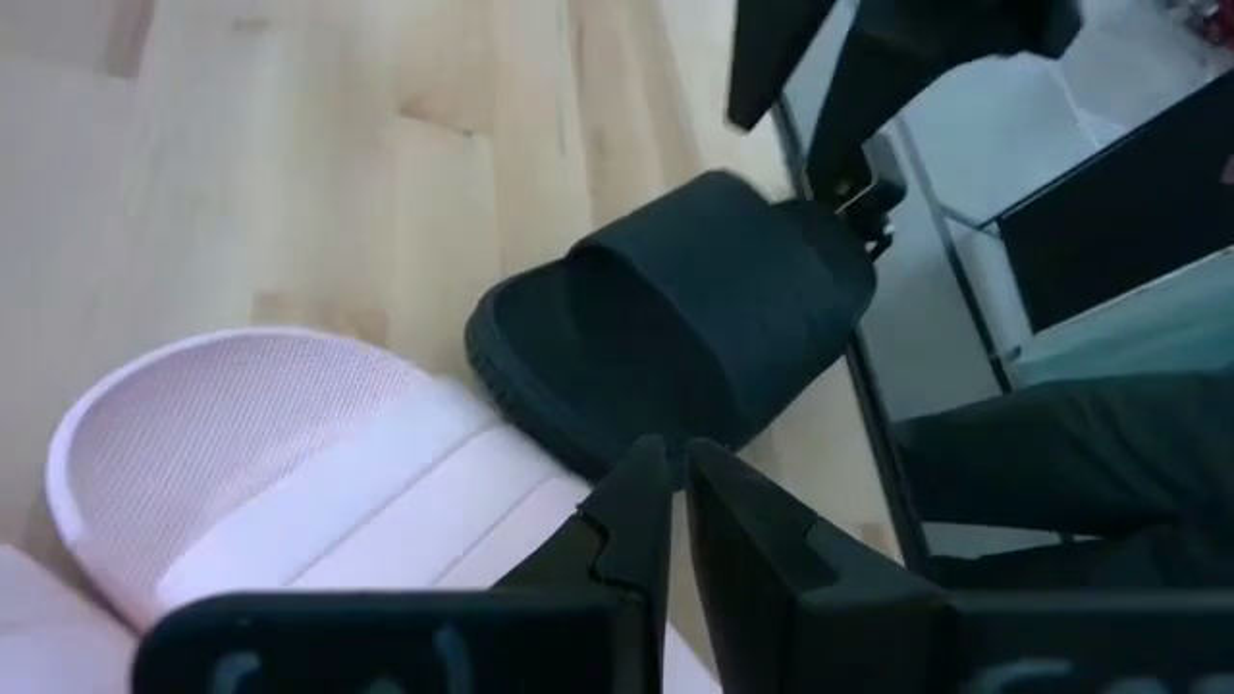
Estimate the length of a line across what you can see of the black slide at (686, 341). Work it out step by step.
Physical span ≈ 8.6 cm
Edge pixels: (621, 220), (742, 444)
Apparent span = √((742 - 621)² + (444 - 220)²) = 255 px
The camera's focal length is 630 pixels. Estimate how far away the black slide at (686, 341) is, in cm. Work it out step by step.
Distance = focal length × physical span / apparent span = 630 × 8.6 / 255 = 21.2 cm
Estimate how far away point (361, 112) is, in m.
0.260
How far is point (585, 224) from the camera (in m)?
0.291
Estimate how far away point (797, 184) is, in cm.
38.0
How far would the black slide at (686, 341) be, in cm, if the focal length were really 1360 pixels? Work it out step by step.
Distance = focal length × physical span / apparent span = 1360 × 8.6 / 255 = 45.9 cm
